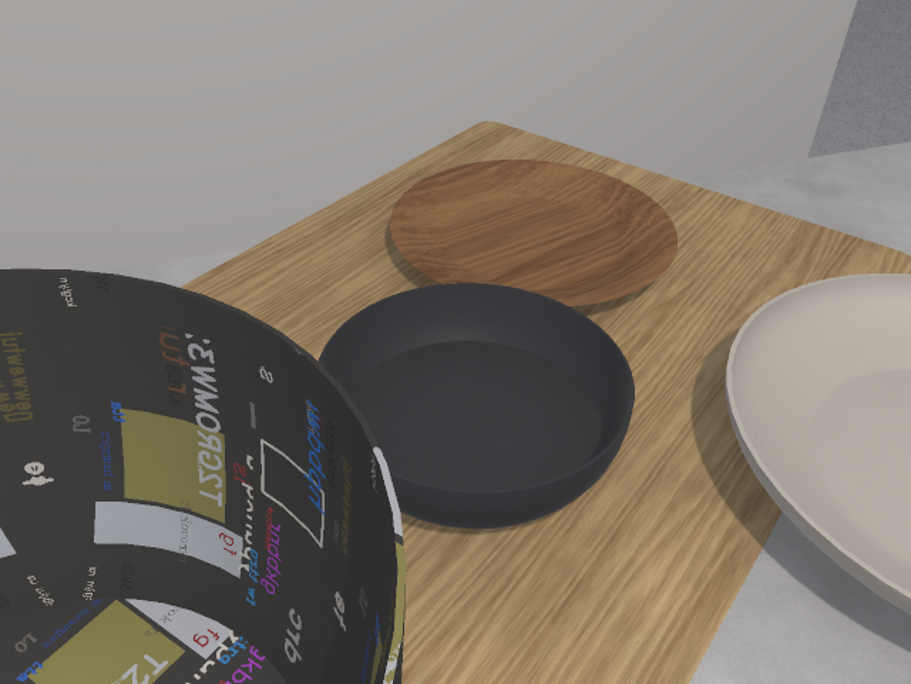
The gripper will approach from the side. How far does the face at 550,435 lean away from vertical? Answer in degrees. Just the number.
90
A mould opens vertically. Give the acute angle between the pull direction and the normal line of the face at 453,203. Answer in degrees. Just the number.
22
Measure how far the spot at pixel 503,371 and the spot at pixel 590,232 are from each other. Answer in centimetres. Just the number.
13.7
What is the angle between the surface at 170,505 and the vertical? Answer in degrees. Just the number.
13
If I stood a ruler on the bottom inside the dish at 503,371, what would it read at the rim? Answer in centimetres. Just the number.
2.7
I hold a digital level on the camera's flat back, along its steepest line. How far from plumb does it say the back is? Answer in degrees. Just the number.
38
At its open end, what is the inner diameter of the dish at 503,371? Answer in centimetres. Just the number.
12.2
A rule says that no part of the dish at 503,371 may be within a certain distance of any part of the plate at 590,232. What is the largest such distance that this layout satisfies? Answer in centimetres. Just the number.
1.6
